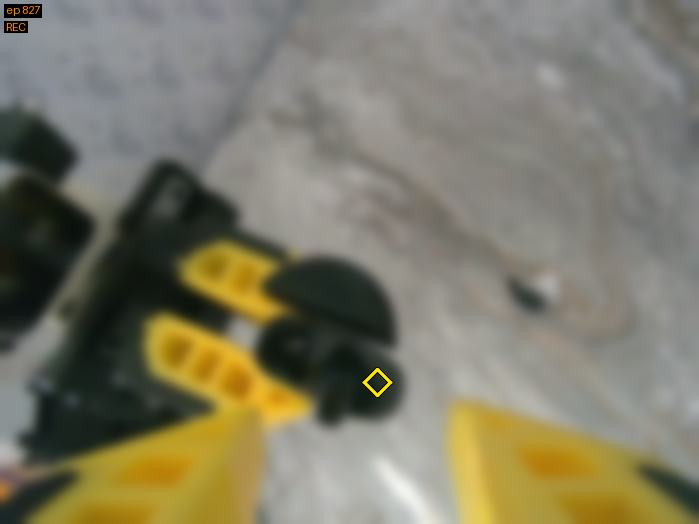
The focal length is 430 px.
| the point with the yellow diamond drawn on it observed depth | 0.12 m. |
